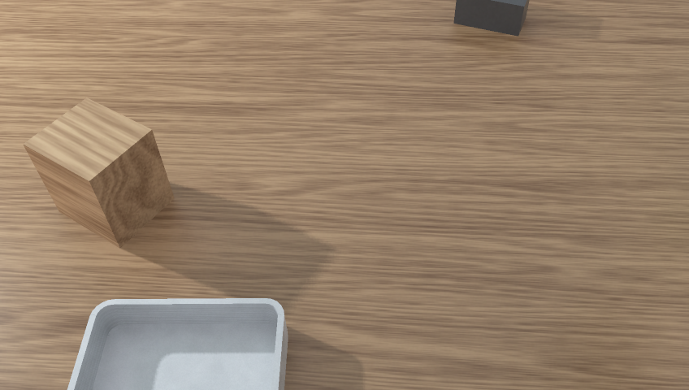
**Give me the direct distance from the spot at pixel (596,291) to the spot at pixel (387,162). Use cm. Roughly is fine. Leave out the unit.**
20

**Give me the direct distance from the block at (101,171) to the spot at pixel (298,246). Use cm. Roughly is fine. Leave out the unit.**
15

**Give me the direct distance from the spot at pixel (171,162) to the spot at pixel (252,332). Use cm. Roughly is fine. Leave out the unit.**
19

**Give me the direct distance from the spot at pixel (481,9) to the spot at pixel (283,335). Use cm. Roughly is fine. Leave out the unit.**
41

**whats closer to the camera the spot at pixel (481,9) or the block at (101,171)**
block at (101,171)

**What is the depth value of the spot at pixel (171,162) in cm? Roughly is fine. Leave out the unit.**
57

